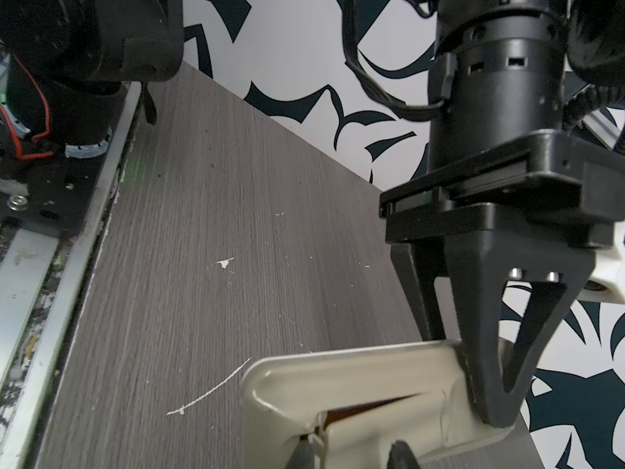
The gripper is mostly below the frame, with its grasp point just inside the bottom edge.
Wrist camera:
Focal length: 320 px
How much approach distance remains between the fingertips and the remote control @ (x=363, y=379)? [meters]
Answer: 0.016 meters
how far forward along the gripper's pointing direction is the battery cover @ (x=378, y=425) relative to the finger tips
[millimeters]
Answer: 9 millimeters
